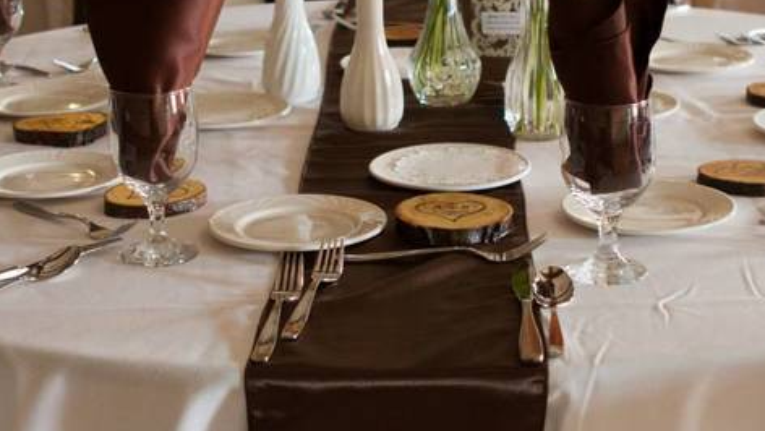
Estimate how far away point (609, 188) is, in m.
1.549
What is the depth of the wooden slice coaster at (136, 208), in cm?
184.4
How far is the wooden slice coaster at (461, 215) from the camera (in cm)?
173.2
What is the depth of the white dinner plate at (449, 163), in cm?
195.6
